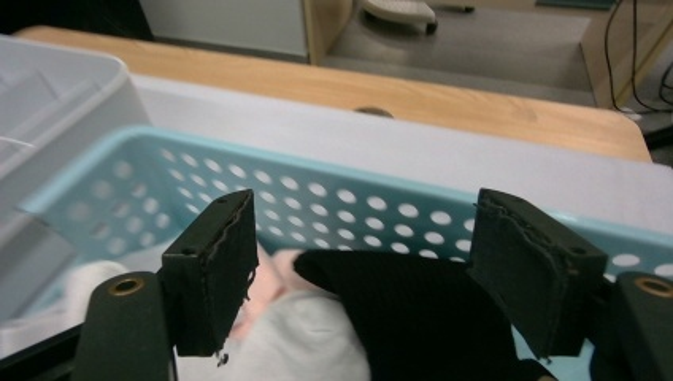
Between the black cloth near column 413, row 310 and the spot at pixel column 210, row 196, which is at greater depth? The spot at pixel column 210, row 196
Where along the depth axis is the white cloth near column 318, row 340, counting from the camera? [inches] 6.2 inches
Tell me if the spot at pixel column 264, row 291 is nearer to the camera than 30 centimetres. Yes
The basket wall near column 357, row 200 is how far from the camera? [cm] 16.7 centimetres
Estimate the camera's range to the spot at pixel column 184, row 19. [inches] 57.4 inches
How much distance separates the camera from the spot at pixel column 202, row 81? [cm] 39.9 centimetres
